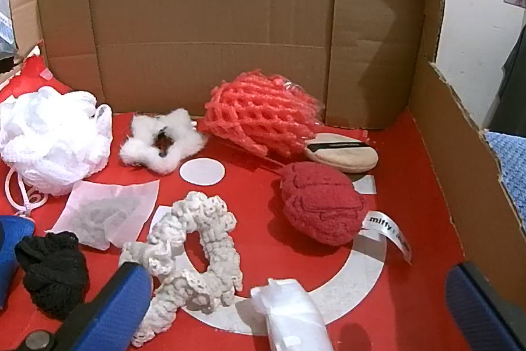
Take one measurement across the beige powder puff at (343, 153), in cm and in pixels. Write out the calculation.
True span ≈ 4.8 cm
Edge pixels: (310, 140), (375, 166)
Span in the image = √((375 - 310)² + (166 - 140)²) = 70 px
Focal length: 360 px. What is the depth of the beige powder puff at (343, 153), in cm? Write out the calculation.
Distance from the camera = focal length · true span / span in the image = 360 · 4.8 / 70 = 24.7 cm
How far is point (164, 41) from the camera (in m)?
0.272
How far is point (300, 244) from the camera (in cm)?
19.4
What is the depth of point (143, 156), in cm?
23.5
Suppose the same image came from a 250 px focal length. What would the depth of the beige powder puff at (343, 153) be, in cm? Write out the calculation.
Distance from the camera = focal length · true span / span in the image = 250 · 4.8 / 70 = 17.1 cm
